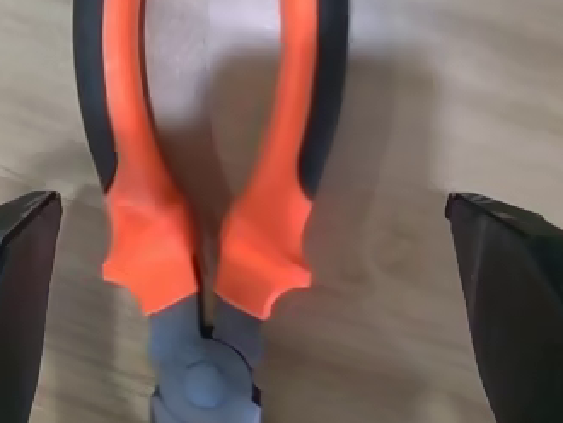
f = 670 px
<question>Distance of the pliers @ (150,217) from the lens (inches)? A rough figure will do.</question>
<answer>Estimated at 5 inches.</answer>
<question>For this photo, is point (371,336) or point (2,307) closer to the camera?</question>
<answer>Looks like point (2,307).</answer>
<question>Give me the direct distance from the pliers @ (150,217) to point (2,307). In inches, please. A rough figure will do.</question>
<answer>About 2 inches apart.</answer>
<question>Please determine how far apart point (429,46) and point (12,232) are. In inches, please. A rough figure will do.</question>
<answer>Somewhere around 4 inches.</answer>
<question>What's the distance to point (116,152) from the camera position (inches)? A rough figure will do.</question>
<answer>I'd estimate 5 inches.</answer>
<question>camera to point (12,232) distance pls
In inches, please. A rough figure will do.</question>
<answer>Roughly 4 inches from the viewpoint.</answer>
<question>Point (50,40) is how far from point (374,319) (inches)? A rough figure will do.</question>
<answer>Estimated: 4 inches.</answer>
